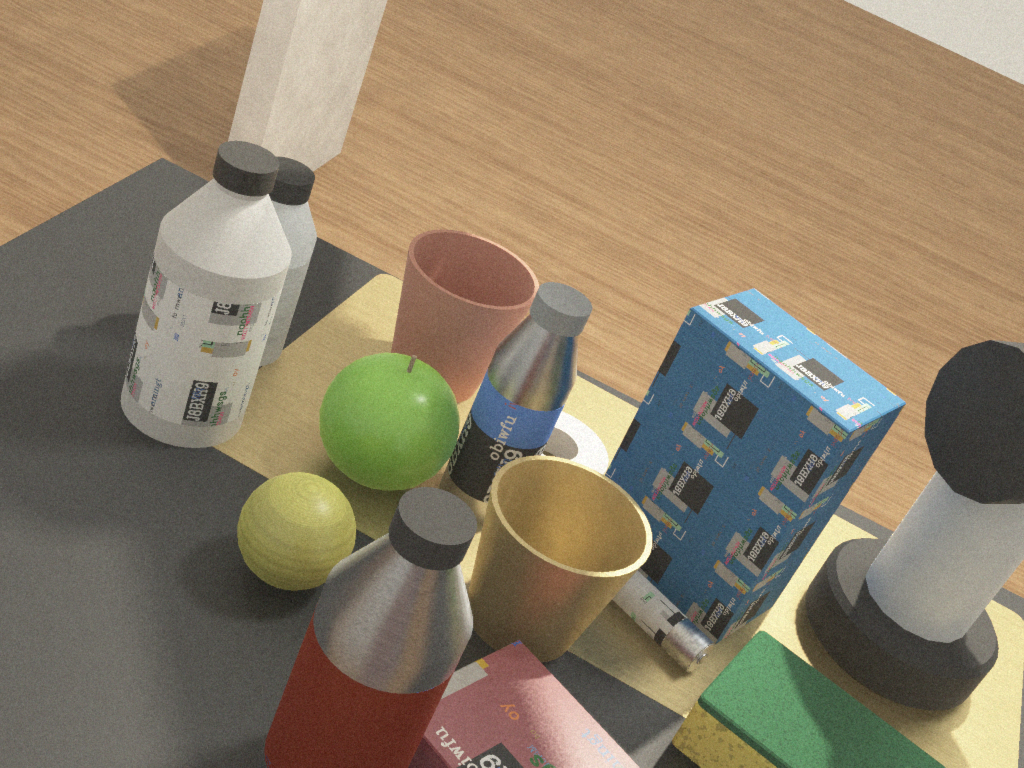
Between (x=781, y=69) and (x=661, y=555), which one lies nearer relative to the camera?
(x=661, y=555)

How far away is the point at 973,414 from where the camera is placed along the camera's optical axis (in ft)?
2.19

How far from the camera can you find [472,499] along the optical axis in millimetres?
721

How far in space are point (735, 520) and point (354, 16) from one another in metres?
1.67

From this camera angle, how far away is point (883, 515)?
6.903 feet

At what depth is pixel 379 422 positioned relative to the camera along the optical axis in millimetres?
677

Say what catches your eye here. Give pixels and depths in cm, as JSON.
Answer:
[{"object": "bottle", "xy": [208, 304], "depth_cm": 64.3}]

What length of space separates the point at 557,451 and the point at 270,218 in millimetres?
248

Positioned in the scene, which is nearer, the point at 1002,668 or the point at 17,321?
the point at 17,321

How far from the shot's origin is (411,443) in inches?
26.82

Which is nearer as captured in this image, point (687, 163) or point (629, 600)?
point (629, 600)

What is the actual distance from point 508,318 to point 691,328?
131mm

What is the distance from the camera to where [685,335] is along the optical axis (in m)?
0.68

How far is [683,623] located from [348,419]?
206 millimetres

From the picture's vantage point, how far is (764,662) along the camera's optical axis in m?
0.66

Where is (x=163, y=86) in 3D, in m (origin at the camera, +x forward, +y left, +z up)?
(2.416, 0.645, 0.550)

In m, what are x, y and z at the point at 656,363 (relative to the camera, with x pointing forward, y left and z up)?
(2.238, -0.248, 0.035)

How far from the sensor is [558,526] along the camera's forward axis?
2.250 feet
